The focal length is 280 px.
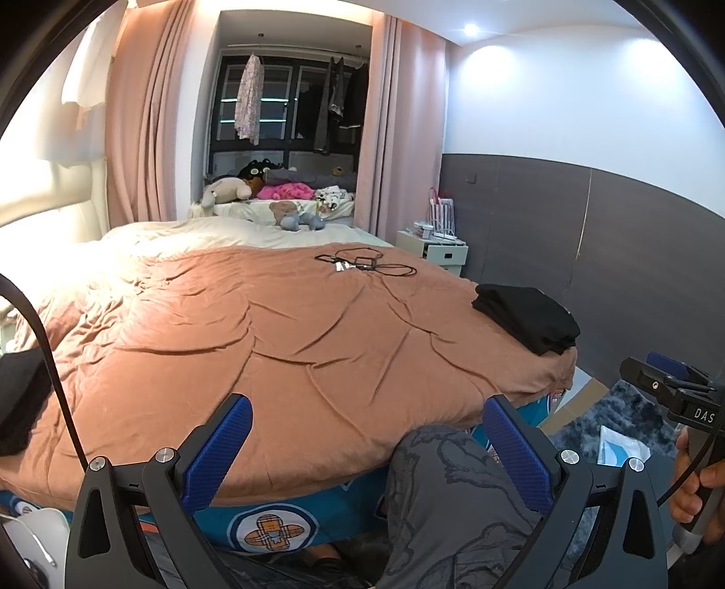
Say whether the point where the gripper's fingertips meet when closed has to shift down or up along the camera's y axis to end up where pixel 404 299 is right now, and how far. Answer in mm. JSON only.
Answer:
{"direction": "up", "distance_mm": 81}

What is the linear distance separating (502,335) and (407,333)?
264mm

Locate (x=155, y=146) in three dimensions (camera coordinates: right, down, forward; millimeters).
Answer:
(-1182, -962, 1026)

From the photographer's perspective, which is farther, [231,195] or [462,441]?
[231,195]

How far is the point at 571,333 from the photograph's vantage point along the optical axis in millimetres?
600

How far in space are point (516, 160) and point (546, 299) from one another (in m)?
1.293

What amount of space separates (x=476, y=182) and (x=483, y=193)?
4.65 inches

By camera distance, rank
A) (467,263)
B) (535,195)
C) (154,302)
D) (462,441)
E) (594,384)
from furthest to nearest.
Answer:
(467,263), (535,195), (594,384), (154,302), (462,441)

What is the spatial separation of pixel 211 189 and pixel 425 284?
153.8 cm

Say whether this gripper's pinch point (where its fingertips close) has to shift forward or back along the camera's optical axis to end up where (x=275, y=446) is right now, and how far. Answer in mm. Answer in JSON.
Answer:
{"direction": "forward", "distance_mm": 187}

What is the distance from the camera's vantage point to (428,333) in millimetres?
646

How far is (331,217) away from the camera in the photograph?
1919 mm

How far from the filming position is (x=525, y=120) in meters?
1.289

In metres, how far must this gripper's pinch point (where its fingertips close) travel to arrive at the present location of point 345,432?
0.261

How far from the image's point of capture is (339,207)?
192.5 centimetres

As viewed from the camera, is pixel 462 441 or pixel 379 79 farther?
pixel 379 79

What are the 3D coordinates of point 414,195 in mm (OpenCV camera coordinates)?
(395, -930, 2002)

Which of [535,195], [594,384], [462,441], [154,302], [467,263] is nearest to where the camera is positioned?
[462,441]

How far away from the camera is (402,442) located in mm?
366

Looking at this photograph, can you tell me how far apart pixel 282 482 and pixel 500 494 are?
0.261 m

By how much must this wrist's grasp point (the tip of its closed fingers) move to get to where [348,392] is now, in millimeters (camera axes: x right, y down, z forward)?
(-24, 88, 305)

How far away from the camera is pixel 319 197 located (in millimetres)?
1891

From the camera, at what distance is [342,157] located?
2595 mm

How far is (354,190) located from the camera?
2053 millimetres

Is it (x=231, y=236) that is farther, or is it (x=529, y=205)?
(x=529, y=205)

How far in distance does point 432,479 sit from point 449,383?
223 mm

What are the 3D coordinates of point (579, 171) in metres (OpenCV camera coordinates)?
(1.233, -0.827, 1.077)
